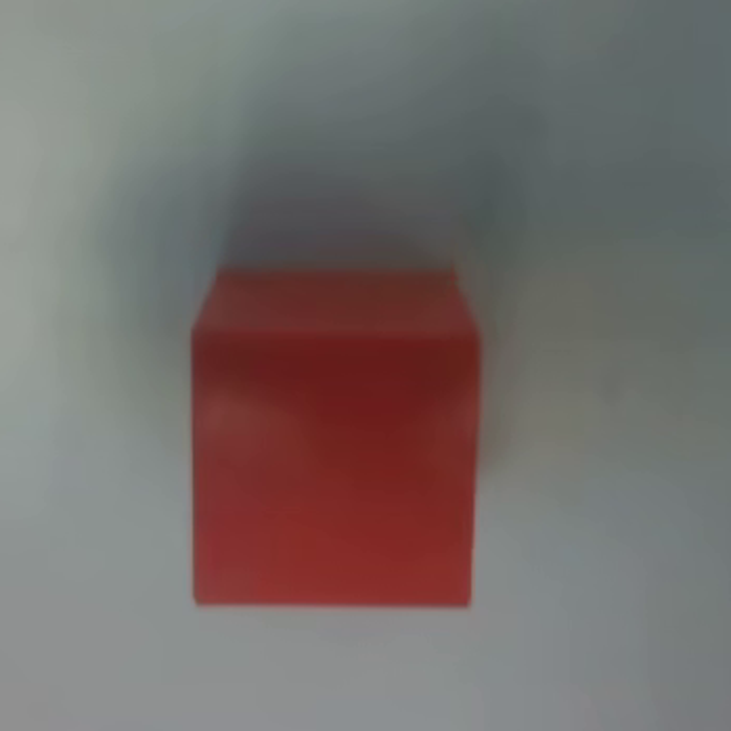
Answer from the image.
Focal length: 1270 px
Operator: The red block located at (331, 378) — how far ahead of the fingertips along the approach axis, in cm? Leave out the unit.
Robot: 5.3
